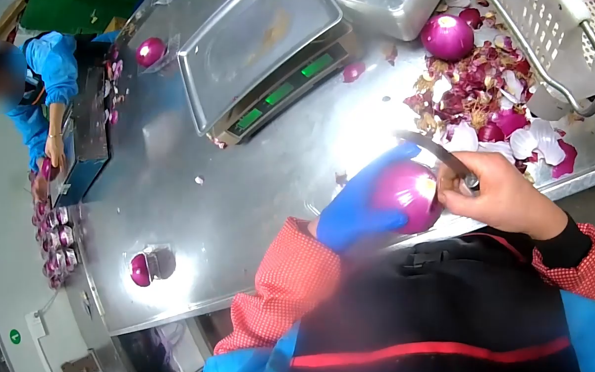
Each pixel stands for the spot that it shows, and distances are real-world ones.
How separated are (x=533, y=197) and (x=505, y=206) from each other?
0.032 meters

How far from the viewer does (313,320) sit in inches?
11.06

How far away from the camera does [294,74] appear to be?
1.677ft

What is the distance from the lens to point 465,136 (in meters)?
0.401

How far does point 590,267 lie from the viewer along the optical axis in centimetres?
17.8

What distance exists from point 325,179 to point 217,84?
0.916 ft

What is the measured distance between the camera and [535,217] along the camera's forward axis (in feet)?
0.713

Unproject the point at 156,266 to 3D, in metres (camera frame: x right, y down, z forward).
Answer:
(-0.445, 0.224, 0.845)

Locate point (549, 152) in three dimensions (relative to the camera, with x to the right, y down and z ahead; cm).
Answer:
(38.1, -6.8, 35.3)

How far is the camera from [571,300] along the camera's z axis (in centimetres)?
16.7

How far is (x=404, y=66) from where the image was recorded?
1.558 ft

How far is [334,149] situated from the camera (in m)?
0.548

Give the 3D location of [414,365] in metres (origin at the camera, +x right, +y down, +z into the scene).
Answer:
(0.075, 0.122, 0.169)

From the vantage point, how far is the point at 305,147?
0.582 meters
